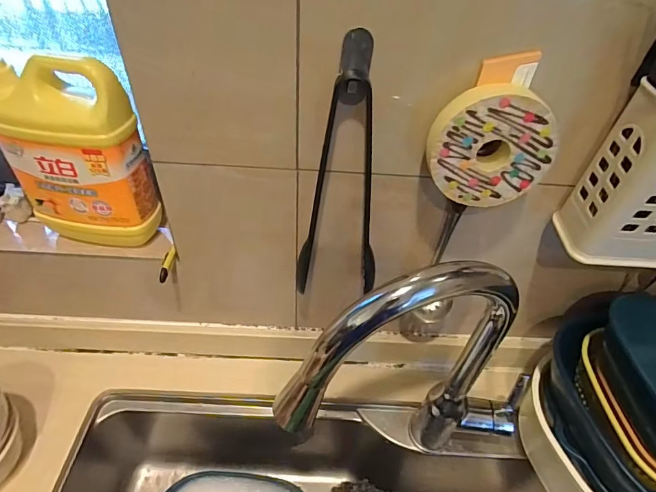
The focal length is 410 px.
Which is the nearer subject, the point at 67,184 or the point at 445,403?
the point at 67,184

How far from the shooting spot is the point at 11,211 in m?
0.525

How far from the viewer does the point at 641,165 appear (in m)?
0.334

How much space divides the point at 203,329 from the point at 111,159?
0.283 m

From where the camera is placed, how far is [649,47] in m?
0.333

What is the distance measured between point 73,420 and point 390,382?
45.4 cm

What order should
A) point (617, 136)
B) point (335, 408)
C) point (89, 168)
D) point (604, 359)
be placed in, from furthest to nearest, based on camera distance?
point (335, 408) > point (604, 359) > point (89, 168) > point (617, 136)

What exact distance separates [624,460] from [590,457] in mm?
42

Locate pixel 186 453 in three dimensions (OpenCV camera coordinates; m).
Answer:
(-0.255, 0.374, 0.744)

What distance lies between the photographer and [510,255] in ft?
1.634

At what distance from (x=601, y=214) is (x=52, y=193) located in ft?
1.863

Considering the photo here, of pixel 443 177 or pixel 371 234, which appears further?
pixel 371 234

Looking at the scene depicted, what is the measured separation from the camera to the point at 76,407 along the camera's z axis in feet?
1.890

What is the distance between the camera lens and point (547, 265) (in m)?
0.509

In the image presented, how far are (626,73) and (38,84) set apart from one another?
533mm

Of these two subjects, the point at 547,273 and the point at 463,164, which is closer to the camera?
the point at 463,164

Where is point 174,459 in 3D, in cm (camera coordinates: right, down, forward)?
(-27.2, 37.8, 72.9)

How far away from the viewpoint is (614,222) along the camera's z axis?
14.66 inches

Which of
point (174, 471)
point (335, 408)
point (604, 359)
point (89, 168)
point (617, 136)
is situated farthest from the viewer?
point (174, 471)

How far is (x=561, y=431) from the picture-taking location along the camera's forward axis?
0.508m

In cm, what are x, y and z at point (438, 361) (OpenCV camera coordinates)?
(17.0, 17.8, 63.6)

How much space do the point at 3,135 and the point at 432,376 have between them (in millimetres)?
629

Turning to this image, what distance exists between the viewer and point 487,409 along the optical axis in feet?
1.763
